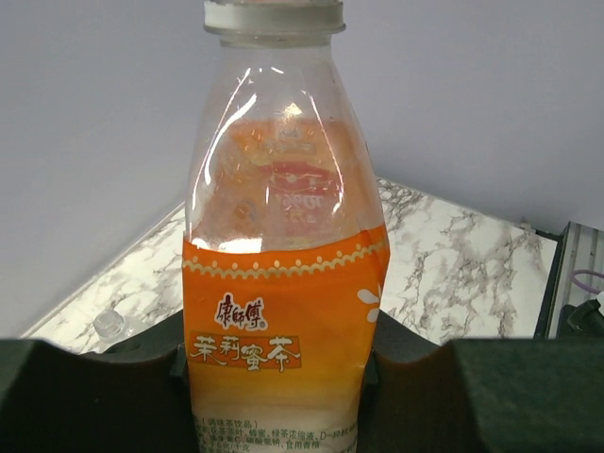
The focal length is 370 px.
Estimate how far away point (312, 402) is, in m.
0.078
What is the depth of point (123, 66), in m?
0.599
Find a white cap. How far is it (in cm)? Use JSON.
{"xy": [227, 16], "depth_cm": 7.3}
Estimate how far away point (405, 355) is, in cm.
6.9
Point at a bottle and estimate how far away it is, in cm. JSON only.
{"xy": [286, 252], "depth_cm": 7.1}
